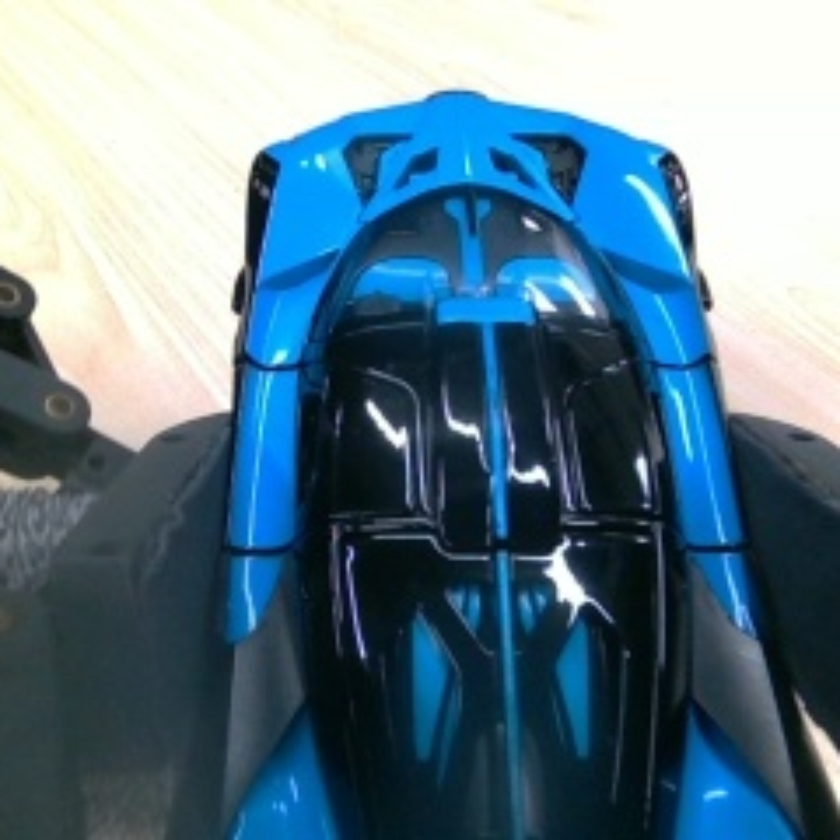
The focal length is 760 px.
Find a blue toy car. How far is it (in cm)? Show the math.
Location: (484, 505)
Edges: (233, 469), (727, 462)
Size in the image = √((727 - 233)² + (469 - 462)²) = 494 px
True size ≈ 5.4 cm
Depth = focal length · true size / size in the image = 760 · 5.4 / 494 = 8.3 cm
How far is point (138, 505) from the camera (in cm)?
7.3
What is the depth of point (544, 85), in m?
0.292
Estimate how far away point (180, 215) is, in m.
0.270
